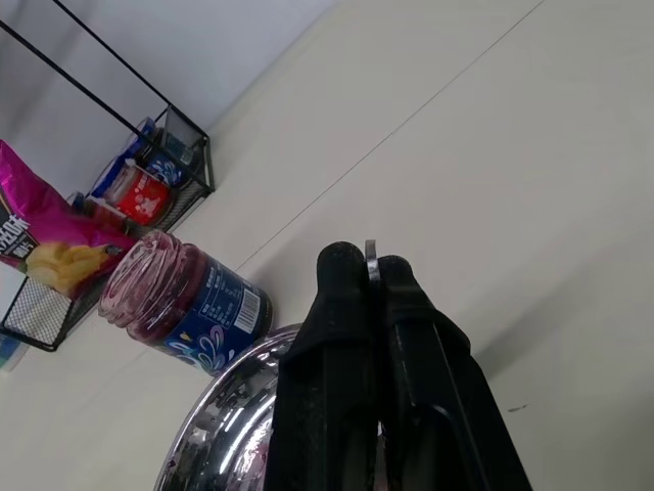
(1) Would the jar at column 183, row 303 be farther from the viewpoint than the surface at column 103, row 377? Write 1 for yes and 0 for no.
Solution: 0
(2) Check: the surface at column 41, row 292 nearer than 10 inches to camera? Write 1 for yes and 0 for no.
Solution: 0
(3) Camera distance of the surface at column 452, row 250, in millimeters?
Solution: 200
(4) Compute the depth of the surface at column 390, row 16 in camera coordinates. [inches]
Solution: 16.7
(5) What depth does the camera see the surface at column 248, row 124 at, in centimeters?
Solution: 51.3
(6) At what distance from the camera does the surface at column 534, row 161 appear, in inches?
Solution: 7.8
